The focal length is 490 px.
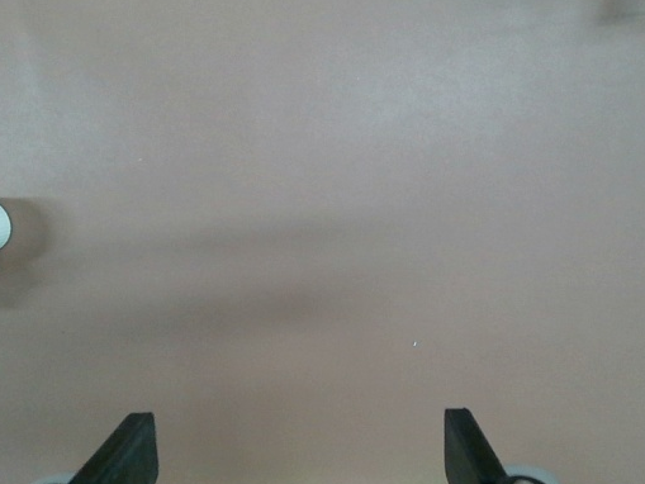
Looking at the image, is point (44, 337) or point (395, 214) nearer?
point (395, 214)

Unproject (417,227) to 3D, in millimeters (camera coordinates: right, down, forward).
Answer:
(123, -19, 634)

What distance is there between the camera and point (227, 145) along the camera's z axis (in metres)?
0.634

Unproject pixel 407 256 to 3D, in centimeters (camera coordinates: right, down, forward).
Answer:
(11.2, 1.9, 64.2)

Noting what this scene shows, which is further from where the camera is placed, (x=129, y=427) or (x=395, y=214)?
(x=395, y=214)

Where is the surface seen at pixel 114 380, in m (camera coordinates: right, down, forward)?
(-0.298, 0.199, 0.709)

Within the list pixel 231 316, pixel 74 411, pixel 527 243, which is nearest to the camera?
pixel 527 243

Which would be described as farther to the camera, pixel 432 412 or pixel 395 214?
pixel 432 412

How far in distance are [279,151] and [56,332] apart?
16.20 inches

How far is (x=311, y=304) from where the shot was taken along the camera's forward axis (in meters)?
0.664

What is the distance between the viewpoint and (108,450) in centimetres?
12.6

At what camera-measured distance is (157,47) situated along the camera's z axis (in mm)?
618

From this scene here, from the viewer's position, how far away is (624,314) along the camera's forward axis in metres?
0.633

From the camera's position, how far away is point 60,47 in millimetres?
627

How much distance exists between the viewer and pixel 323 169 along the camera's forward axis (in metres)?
0.629

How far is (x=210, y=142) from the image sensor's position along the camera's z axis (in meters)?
0.635

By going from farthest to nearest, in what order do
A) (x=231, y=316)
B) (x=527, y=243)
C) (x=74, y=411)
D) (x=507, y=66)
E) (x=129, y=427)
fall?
(x=74, y=411) > (x=231, y=316) > (x=527, y=243) > (x=507, y=66) > (x=129, y=427)

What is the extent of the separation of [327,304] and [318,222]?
0.113 m

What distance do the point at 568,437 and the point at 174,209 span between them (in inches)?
24.61

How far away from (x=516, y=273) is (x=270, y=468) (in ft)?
1.463

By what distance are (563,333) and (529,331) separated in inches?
1.79

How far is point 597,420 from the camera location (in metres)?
0.663

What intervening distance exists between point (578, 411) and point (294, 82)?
0.582 meters
